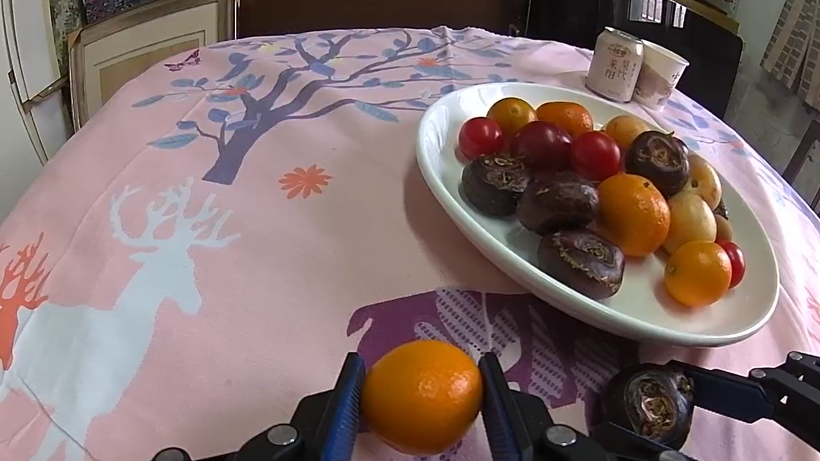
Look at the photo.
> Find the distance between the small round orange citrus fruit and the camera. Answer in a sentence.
Relative to the camera, the small round orange citrus fruit sits at a depth of 9.8cm.
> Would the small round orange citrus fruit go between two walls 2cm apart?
No.
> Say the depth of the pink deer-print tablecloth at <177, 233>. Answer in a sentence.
The camera's distance to the pink deer-print tablecloth comes out to 18.1cm.
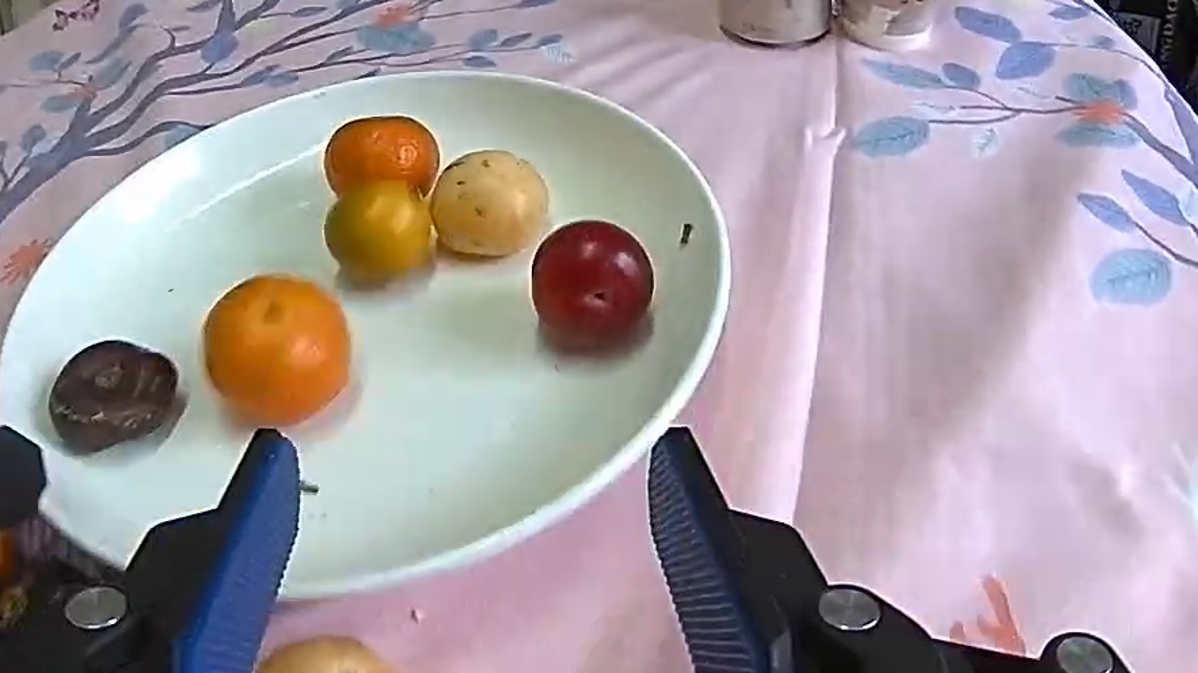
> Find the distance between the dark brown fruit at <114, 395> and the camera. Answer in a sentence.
Relative to the camera, the dark brown fruit at <114, 395> sits at a depth of 24.9cm.
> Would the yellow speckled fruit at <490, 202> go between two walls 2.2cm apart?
No.
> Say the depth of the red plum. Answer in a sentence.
The camera's distance to the red plum comes out to 24.9cm.
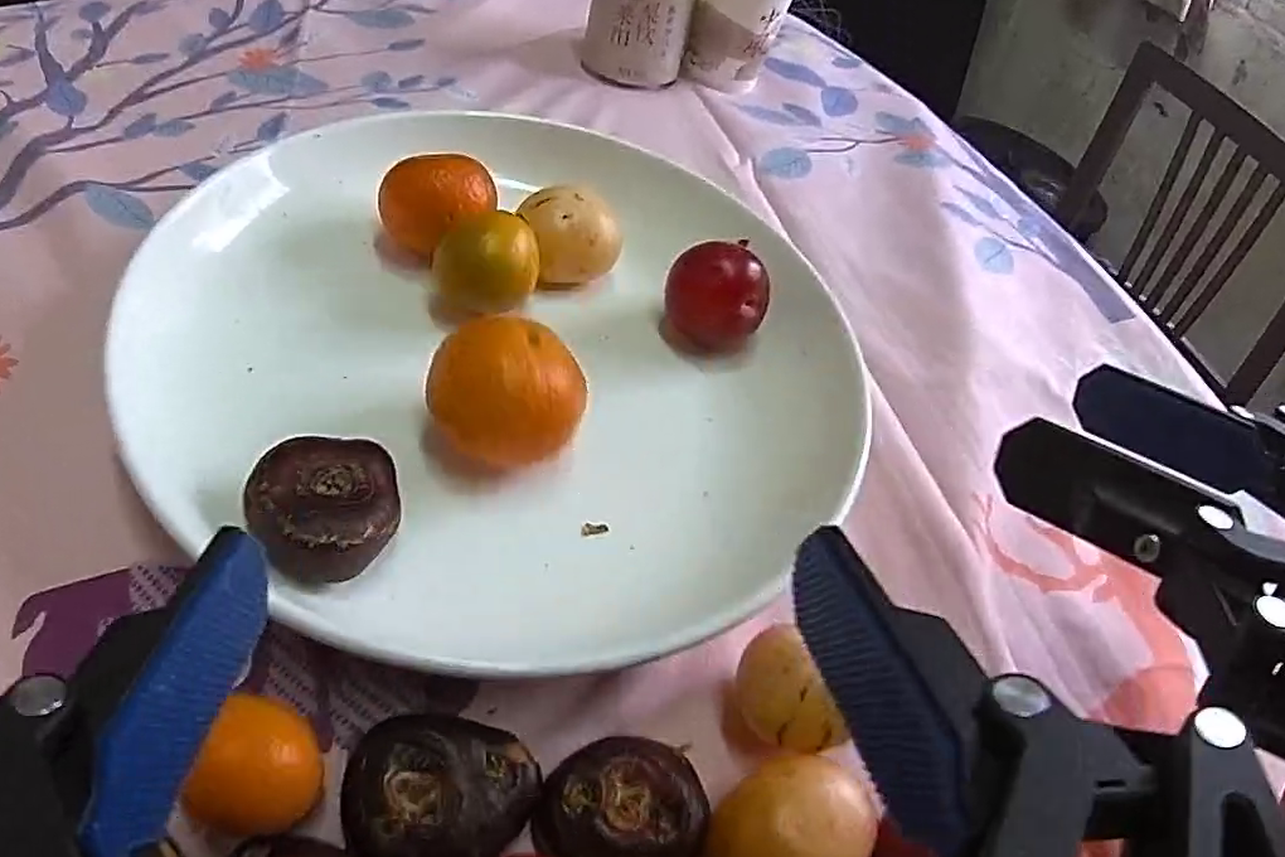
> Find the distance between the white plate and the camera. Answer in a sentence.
Relative to the camera, the white plate sits at a depth of 27.3cm.
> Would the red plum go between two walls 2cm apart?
No.
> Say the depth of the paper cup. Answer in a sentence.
The camera's distance to the paper cup comes out to 44.8cm.
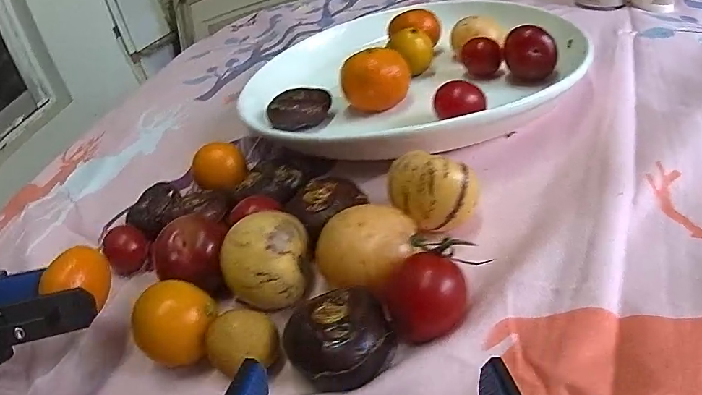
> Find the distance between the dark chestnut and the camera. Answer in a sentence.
Relative to the camera, the dark chestnut sits at a depth of 14.8cm.
